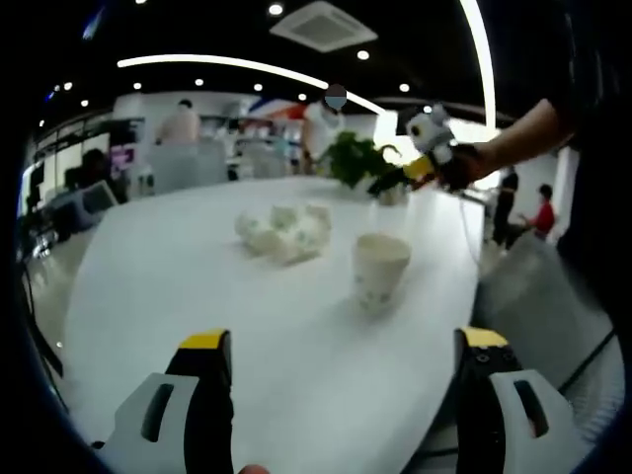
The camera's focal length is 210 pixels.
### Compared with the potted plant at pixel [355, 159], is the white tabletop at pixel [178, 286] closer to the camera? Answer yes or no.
Yes

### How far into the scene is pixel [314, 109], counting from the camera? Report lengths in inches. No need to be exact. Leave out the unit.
57

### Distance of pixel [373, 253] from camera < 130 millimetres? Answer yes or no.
No

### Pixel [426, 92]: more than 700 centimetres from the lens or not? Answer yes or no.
No

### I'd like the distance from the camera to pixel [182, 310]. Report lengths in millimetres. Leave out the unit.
216

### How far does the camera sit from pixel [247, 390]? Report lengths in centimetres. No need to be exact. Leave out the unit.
15

